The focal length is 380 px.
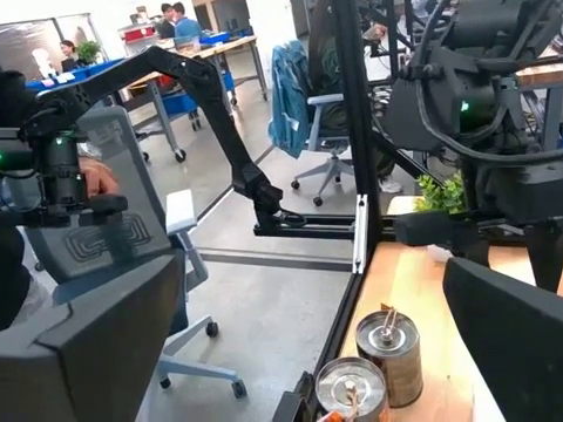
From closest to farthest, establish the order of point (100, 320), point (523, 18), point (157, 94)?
1. point (100, 320)
2. point (523, 18)
3. point (157, 94)

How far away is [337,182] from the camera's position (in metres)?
3.013

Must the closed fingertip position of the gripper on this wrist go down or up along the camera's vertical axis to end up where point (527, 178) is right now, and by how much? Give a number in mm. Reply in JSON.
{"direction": "up", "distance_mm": 43}

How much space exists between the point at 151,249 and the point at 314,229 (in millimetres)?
910

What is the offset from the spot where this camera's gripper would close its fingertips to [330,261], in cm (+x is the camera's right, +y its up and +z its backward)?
(26.4, -27.1, -205.6)

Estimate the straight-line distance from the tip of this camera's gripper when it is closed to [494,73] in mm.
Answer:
269

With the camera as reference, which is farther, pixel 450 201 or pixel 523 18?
pixel 450 201

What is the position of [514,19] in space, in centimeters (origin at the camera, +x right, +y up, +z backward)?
(18.6, 15.3, -30.2)

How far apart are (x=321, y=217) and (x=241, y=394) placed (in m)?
0.974

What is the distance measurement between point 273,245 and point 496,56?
85.37 inches

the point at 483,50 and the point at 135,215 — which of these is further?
the point at 135,215

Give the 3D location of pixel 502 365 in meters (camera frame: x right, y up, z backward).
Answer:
(0.049, -0.034, -0.084)

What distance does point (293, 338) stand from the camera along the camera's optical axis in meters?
1.718

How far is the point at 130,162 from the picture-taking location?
136.1 centimetres

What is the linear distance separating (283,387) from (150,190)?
0.921 m

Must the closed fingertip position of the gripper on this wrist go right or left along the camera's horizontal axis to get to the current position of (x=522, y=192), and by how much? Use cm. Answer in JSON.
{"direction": "right", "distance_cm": 17.9}

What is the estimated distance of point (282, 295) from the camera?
6.529ft

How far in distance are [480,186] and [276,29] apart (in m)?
5.271

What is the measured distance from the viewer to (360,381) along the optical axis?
41.3 cm

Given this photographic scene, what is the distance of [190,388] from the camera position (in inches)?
62.38

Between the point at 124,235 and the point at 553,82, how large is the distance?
1.871 metres

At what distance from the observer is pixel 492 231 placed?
2.251 ft

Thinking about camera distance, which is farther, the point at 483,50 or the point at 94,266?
the point at 94,266

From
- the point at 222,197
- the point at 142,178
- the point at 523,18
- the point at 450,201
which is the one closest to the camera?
the point at 523,18

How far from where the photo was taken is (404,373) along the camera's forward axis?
1.457ft

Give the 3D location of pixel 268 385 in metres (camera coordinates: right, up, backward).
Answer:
(-0.055, -0.698, -1.525)

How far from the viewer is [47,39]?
4449 mm
